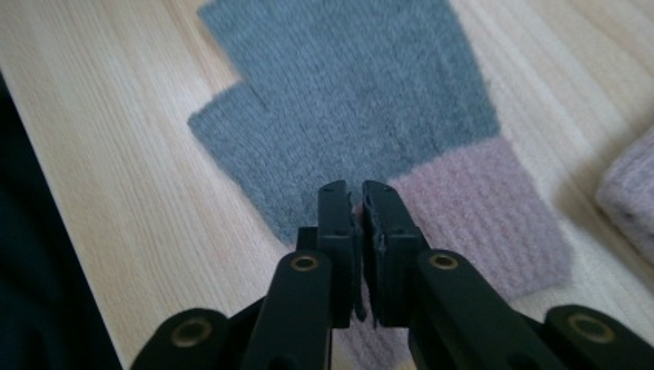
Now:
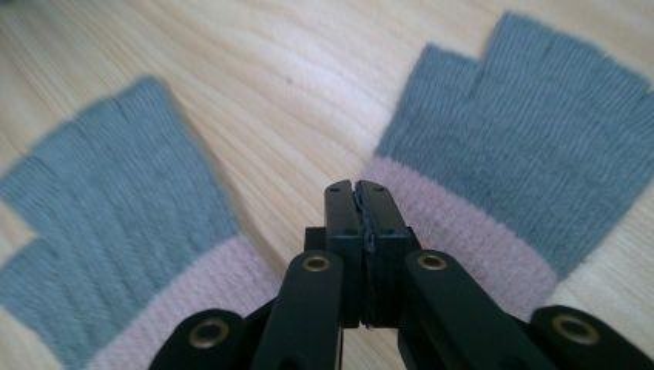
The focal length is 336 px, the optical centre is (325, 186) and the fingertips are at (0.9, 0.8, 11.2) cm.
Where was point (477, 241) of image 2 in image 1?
out of view
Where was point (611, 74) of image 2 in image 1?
out of view
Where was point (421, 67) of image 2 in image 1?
out of view
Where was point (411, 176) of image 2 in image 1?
out of view
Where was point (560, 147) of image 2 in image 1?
out of view
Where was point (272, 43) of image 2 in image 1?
out of view
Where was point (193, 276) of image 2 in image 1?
[445, 170]
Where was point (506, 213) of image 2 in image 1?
out of view
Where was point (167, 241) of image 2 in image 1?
[410, 121]
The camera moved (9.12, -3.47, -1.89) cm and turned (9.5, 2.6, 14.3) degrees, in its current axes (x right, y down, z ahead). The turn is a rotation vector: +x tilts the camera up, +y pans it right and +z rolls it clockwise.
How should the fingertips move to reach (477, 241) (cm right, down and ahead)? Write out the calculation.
In image 1: out of view, so can't triangulate
Depth ≈ 12.7 cm
Right of the camera = (x − centre x) × depth ÷ focal length = (477 − 325) × 12.7 ÷ 336 = 5.7 cm
Down from the camera = (y − centre y) × depth ÷ focal length = (241 − 186) × 12.7 ÷ 336 = 2.1 cm
Offset = (right, down, depth) − fingertips = (5.7, 2.1, 12.7) − (0.9, 0.8, 11.2) = (4.8, 1.3, 1.5) cm
Between the fingers? maybe
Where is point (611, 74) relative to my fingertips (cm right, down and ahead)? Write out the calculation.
In image 1: out of view, so can't triangulate
Depth ≈ 15.2 cm
Right of the camera ≈ 13.1 cm
Down from the camera ≈ -5.1 cm
Offset = (right, down, depth) − fingertips = (13.1, -5.1, 15.2) − (0.9, 0.8, 11.2) = (12.2, -5.9, 4.0) cm
Between the fingers? no
